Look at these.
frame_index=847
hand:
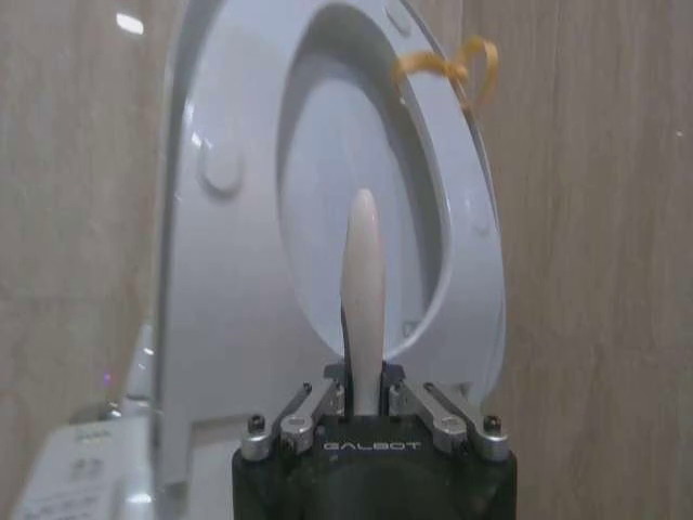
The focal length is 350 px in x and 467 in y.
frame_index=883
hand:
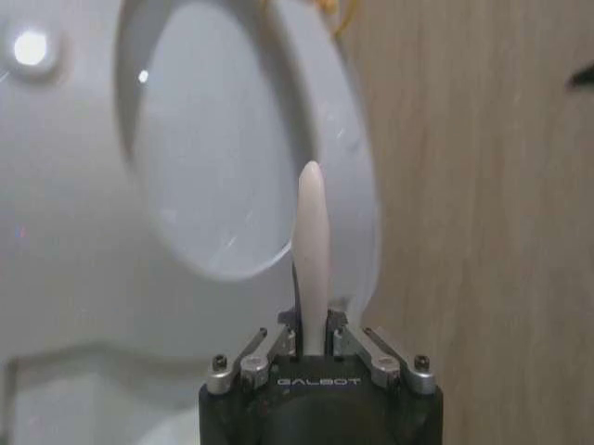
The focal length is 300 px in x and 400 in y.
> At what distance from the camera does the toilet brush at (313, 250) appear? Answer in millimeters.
about 169 millimeters
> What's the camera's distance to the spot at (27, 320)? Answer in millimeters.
about 208 millimeters
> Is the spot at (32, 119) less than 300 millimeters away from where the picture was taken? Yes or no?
yes
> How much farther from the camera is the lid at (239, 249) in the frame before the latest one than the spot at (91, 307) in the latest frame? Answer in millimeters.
57 millimeters
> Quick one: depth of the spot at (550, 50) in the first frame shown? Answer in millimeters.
about 694 millimeters
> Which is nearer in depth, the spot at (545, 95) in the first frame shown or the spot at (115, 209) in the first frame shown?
the spot at (115, 209) in the first frame shown
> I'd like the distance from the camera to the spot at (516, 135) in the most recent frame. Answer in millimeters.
about 497 millimeters
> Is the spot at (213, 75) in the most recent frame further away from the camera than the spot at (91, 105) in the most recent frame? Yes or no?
yes
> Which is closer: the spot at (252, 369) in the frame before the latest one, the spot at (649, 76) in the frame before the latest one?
the spot at (252, 369) in the frame before the latest one
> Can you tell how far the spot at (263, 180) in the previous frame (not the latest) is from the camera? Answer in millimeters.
about 302 millimeters
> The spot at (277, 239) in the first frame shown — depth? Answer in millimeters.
about 300 millimeters
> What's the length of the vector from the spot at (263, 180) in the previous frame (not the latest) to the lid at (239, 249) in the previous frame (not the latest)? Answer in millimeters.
about 51 millimeters
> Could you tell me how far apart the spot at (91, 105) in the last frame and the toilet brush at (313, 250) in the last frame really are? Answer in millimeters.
about 185 millimeters
